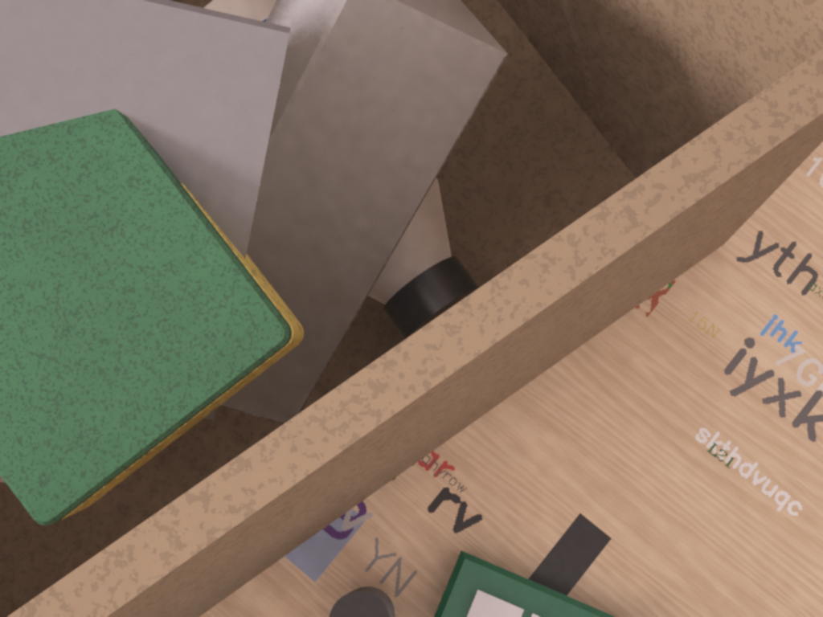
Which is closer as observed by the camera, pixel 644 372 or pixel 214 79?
pixel 214 79

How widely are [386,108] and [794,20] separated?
0.103 m

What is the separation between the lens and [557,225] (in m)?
0.436

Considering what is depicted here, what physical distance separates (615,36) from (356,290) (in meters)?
0.113

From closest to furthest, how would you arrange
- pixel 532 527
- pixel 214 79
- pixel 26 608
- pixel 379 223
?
pixel 26 608 < pixel 214 79 < pixel 379 223 < pixel 532 527

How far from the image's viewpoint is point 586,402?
42.7cm

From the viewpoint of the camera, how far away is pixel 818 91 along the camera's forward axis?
269 mm

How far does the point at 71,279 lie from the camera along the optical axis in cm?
27.6

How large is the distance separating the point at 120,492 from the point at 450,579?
115mm

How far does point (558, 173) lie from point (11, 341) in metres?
0.223

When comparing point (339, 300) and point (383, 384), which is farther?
point (339, 300)

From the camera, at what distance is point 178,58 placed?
0.897 feet

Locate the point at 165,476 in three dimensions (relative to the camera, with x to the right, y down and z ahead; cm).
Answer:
(-8.3, 5.7, 42.1)

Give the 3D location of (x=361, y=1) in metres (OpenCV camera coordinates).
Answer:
(-0.012, -0.076, 0.306)

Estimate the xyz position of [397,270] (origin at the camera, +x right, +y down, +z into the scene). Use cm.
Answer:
(-0.4, -1.2, 39.3)

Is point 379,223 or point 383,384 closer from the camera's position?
point 383,384

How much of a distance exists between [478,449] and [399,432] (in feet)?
0.436

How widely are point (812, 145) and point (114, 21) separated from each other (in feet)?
0.582

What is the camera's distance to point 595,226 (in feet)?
0.865

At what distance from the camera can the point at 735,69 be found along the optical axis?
12.56 inches

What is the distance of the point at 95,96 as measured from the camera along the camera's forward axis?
27.5cm

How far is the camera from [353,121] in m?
0.323

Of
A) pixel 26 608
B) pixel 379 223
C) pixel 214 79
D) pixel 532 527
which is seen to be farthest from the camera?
pixel 532 527
